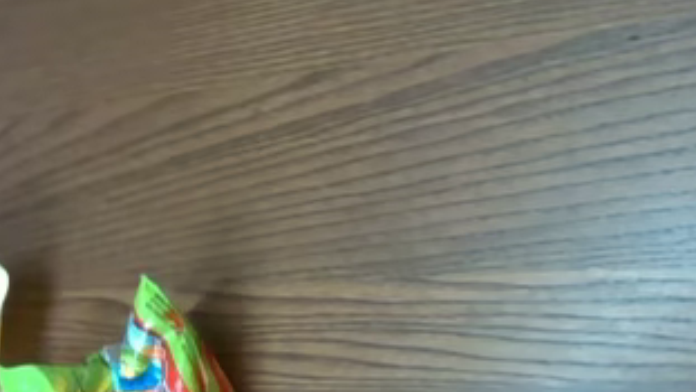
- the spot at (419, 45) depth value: 15.7 inches
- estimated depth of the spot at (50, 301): 19.2 inches
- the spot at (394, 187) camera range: 15.3 inches
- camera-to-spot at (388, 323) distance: 14.9 inches
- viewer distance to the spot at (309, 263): 16.0 inches
